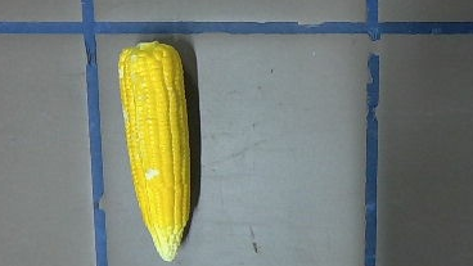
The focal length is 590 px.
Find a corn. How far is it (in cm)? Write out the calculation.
Position in the image: (152, 81)
Endpoints: (147, 42), (170, 259)
Size in the image = √((170 - 147)² + (259 - 42)²) = 218 px
Real size ≈ 18.7 cm
Distance from the camera = focal length · real size / size in the image = 590 · 18.7 / 218 = 50.6 cm
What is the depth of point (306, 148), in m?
0.511
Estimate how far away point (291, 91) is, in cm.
50.3
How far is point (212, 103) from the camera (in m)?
0.506
